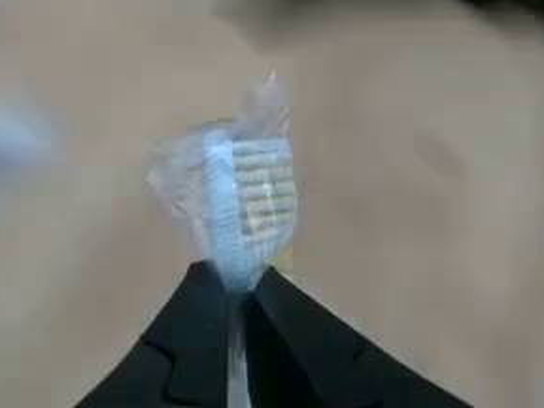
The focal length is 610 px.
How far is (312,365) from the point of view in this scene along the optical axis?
0.234 ft

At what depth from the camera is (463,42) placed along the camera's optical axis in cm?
51.3

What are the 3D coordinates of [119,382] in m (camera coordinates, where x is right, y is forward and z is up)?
(-0.016, 0.065, -0.019)

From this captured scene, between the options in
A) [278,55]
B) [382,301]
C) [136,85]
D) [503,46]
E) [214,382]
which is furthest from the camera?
[503,46]

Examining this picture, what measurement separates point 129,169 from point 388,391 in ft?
1.020

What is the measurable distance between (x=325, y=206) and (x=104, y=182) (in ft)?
0.440

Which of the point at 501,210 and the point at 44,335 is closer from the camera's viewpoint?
the point at 44,335

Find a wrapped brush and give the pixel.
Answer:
(240, 193)

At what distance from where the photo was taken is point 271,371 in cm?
8.4

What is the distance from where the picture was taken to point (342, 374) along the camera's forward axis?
2.72 inches

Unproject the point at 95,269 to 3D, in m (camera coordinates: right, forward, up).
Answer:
(-0.094, 0.318, -0.035)

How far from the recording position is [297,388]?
7.2 centimetres

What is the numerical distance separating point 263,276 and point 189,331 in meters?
0.027

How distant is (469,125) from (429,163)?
55 millimetres

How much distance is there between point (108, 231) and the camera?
13.08 inches

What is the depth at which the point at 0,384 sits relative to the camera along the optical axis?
27.2 cm

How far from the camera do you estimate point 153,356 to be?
71 mm

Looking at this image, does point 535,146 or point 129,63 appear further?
point 535,146
